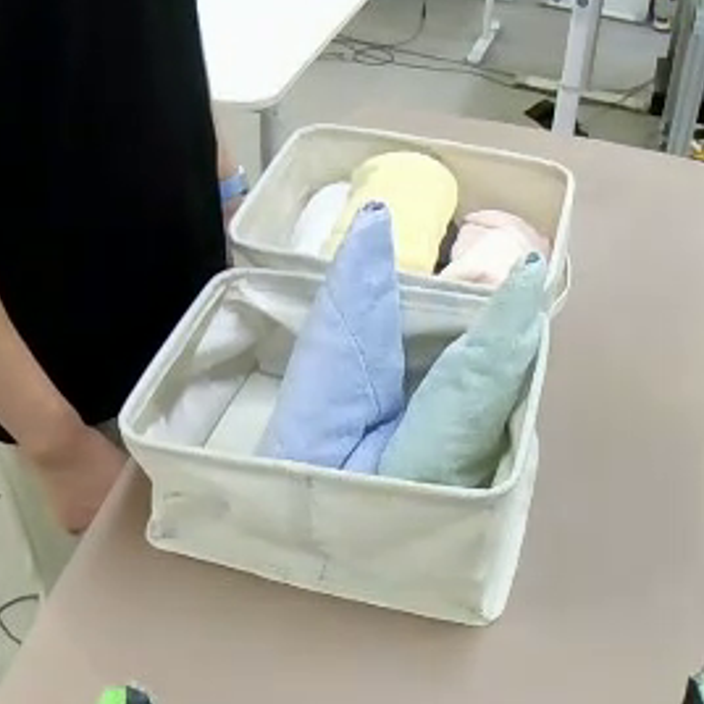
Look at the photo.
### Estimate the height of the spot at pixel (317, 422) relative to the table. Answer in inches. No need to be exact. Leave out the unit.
4

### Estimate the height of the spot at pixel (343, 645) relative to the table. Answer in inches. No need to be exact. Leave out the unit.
0

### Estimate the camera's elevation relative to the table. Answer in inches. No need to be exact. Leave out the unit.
23

